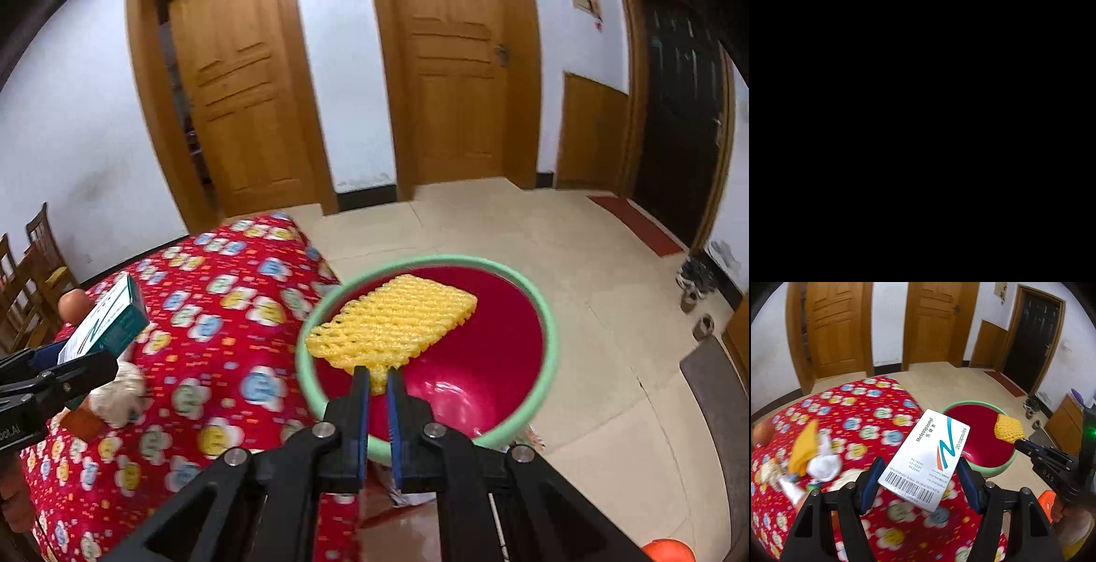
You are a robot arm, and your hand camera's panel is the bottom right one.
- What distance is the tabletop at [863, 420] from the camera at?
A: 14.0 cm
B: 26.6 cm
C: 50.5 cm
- B
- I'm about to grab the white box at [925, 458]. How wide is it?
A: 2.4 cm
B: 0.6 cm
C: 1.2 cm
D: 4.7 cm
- D
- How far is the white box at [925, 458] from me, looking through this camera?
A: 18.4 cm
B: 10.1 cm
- B
